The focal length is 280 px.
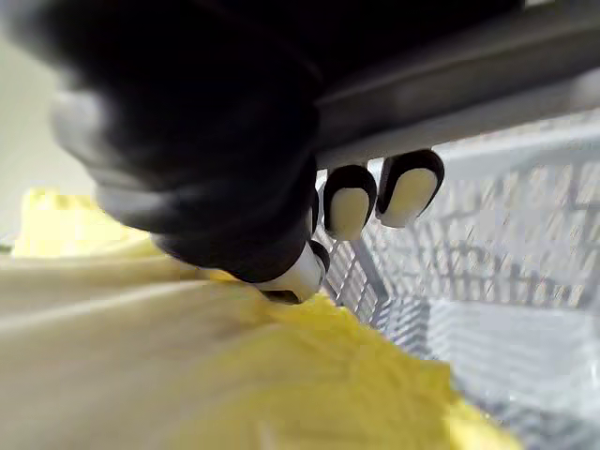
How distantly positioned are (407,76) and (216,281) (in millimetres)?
117

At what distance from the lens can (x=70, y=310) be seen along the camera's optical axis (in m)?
0.111

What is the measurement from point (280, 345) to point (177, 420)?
0.173 feet

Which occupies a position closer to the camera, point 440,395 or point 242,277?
point 242,277

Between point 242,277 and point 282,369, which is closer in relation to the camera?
point 242,277

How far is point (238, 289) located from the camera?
0.142 meters

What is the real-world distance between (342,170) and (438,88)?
4.4 centimetres

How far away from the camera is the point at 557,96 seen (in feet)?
0.197

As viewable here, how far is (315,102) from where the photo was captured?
60mm

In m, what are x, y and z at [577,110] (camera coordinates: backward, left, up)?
(-0.064, -0.066, 0.030)

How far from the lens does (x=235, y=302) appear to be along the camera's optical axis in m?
0.139

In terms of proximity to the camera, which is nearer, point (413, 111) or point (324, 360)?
point (413, 111)

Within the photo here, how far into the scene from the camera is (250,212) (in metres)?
0.060

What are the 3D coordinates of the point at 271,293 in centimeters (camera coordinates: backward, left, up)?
(-11.5, 0.9, -2.3)

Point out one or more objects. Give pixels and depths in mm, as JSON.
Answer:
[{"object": "handle", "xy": [449, 84], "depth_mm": 59}]

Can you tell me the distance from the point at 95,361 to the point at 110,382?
0.010m

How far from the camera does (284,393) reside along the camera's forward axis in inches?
4.81

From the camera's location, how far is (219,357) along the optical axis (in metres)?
0.120
